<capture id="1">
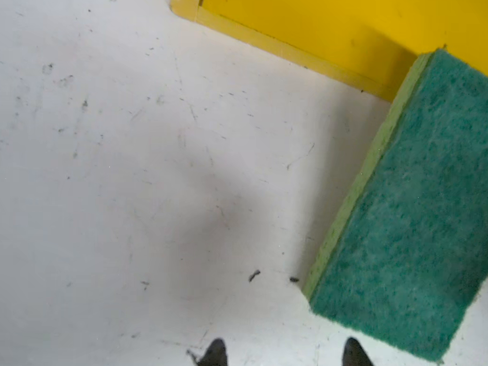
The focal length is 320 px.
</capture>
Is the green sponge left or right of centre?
right
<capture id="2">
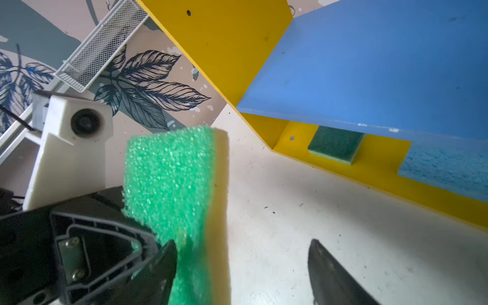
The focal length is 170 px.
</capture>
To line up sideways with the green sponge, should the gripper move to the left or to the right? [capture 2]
right
